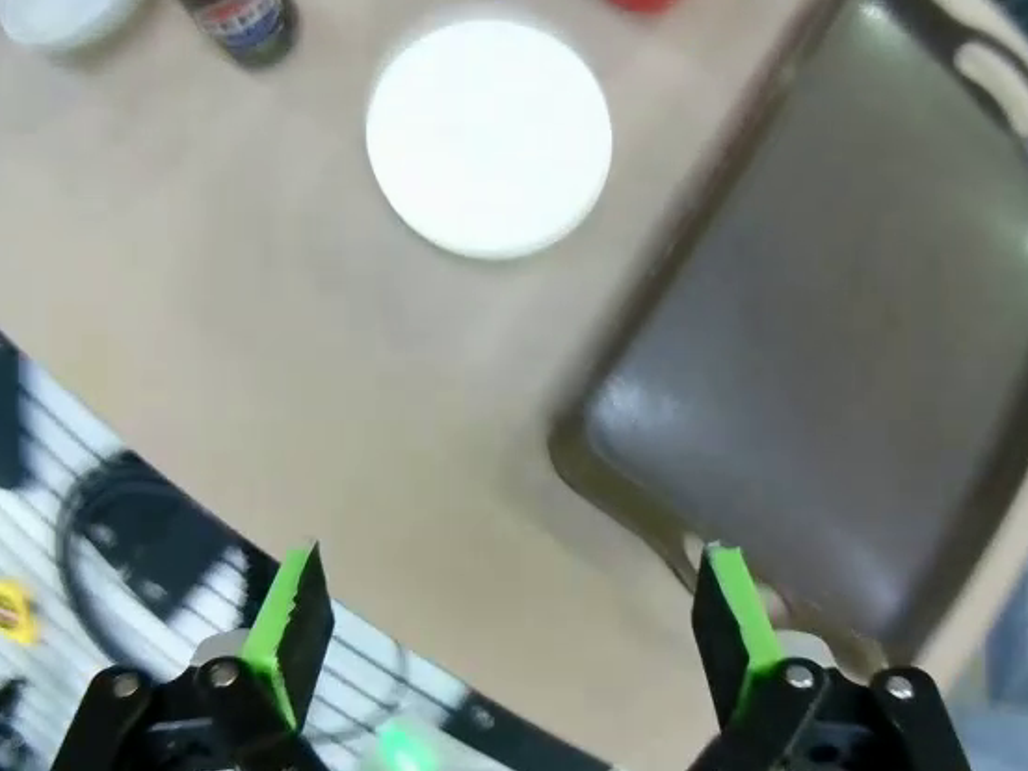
1. What's the actual width across the bowl (centimetres)? Round it.
12 centimetres.
2. Pick the nearer of the bowl and the tray.
The bowl.
